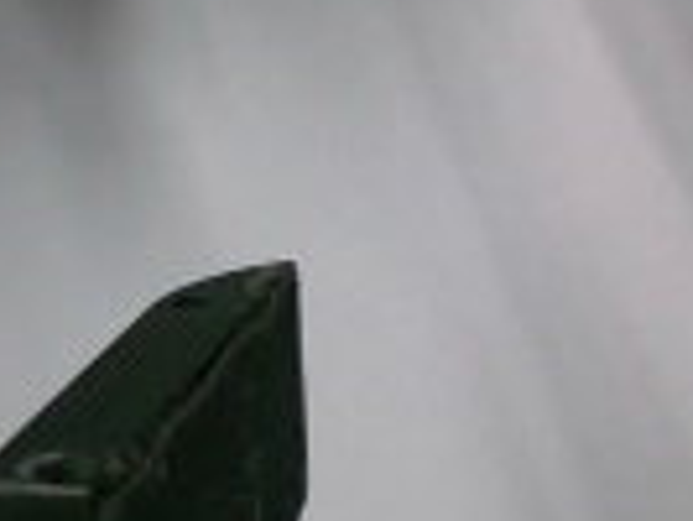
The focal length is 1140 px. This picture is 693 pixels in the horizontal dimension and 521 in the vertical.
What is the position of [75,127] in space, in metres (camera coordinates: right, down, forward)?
(-0.060, -0.031, 0.277)

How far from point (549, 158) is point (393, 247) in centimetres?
4.0

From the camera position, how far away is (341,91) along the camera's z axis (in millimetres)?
268

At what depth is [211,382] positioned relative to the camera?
0.082m

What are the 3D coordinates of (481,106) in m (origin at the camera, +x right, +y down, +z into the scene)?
(0.031, -0.035, 0.258)

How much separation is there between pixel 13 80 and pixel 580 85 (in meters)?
0.134

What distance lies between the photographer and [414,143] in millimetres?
256

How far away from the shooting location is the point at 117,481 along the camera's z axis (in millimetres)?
71

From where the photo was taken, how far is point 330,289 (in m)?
0.242

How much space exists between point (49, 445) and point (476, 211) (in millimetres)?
177

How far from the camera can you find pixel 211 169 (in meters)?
0.264

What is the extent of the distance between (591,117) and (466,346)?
0.204ft

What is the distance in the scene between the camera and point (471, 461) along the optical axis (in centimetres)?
21.6

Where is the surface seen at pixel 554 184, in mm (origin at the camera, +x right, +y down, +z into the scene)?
(46, -16, 243)

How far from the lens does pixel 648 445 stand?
0.687 ft

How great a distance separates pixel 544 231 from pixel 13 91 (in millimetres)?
132

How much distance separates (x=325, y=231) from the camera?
249mm

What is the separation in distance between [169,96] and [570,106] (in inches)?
3.69
